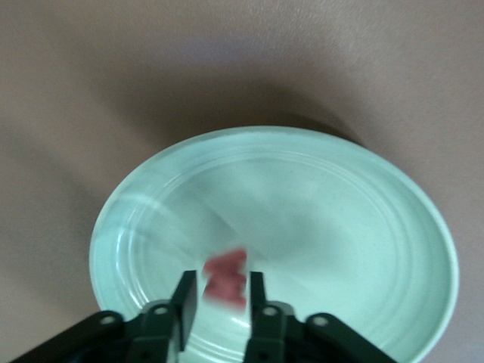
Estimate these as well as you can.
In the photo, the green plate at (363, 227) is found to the right of the gripper.
